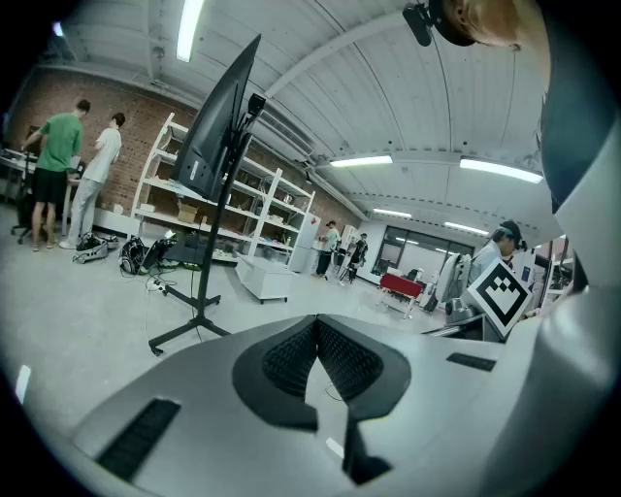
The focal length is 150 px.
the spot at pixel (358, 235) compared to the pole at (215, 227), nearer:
The pole at (215, 227)
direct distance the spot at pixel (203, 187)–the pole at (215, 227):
0.43 metres
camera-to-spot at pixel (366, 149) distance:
2.35 metres
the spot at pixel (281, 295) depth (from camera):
1.90 metres
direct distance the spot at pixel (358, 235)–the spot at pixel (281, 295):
4.79 metres
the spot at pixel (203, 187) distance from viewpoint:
0.48 metres
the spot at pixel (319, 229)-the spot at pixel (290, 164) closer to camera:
The spot at pixel (290, 164)
